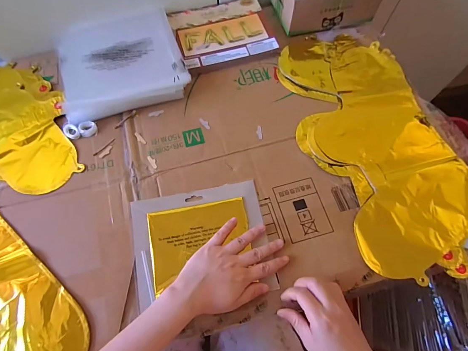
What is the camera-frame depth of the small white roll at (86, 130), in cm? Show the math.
Edge pixels: (78, 128), (97, 128)
Real size parallel to the image plane ≈ 3.4 cm
Size in pixels = 97 - 78 = 19 px
Focal length ≈ 270 px
Depth = focal length · real size / size in pixels = 270 · 3.4 / 19 = 48.3 cm
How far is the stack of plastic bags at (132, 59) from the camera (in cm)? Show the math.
Edge pixels: (60, 82), (180, 51)
Real size parallel to the image plane ≈ 23.3 cm
Size in pixels = √((180 - 60)² + (82 - 51)²) = 124 px
Depth = focal length · real size / size in pixels = 270 · 23.3 / 124 = 50.7 cm
